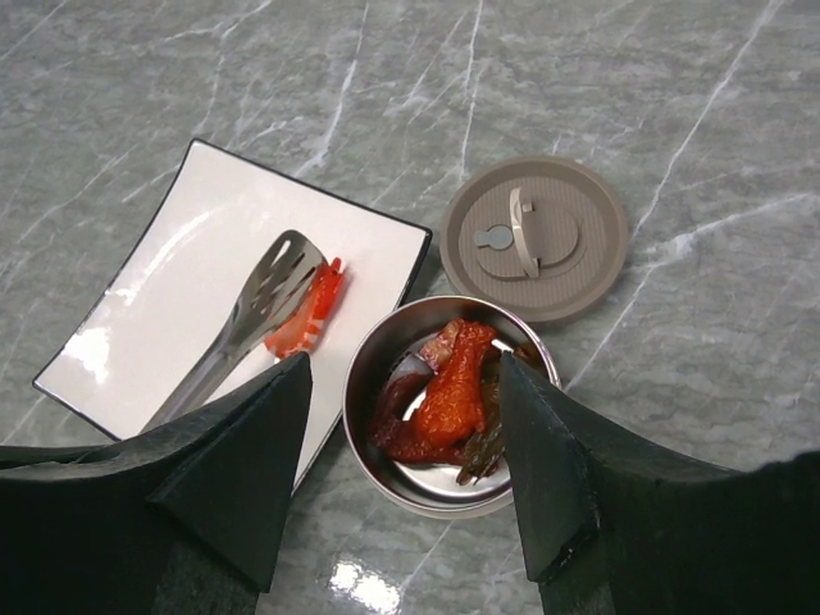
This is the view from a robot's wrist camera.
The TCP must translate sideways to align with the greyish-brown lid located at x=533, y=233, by 2.9 in to the right.
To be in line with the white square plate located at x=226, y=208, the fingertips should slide 5.5 in to the left.
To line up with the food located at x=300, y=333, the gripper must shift left.
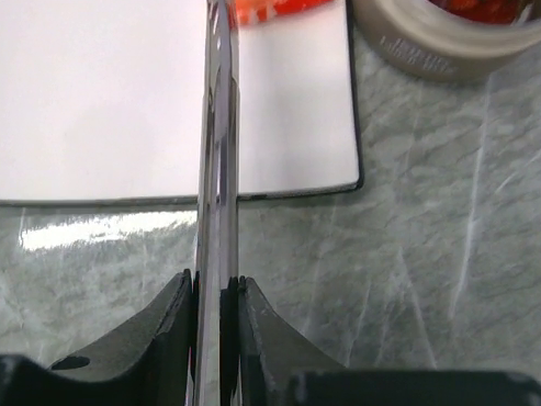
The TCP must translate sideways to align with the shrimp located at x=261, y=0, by 0.7 in to the right.
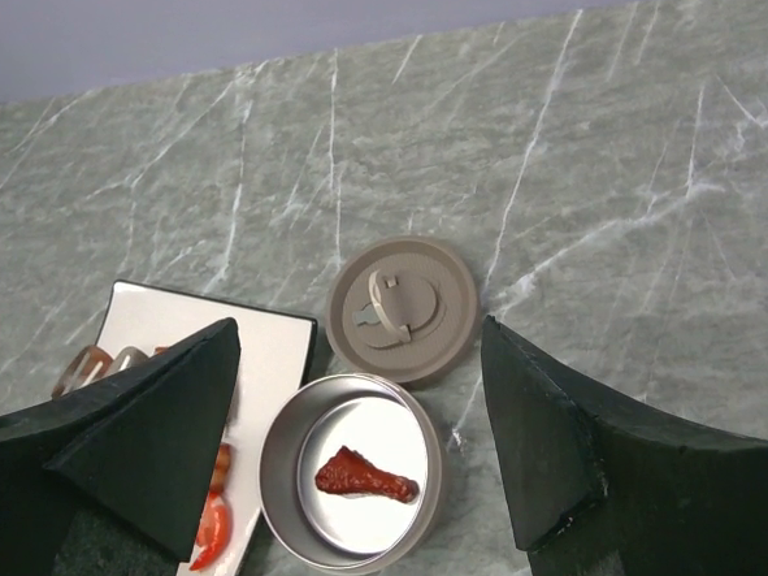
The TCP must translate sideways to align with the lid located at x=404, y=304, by 1.0 in to the right.
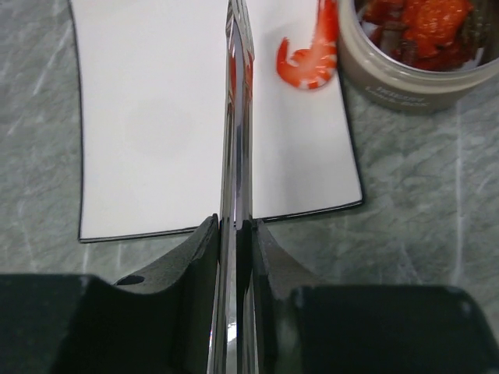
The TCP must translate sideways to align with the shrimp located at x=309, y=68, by 1.9 in to the right.
